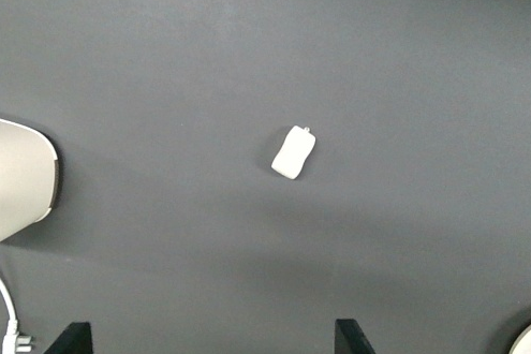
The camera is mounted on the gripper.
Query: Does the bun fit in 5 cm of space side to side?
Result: yes
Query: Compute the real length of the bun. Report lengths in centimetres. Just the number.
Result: 7.0
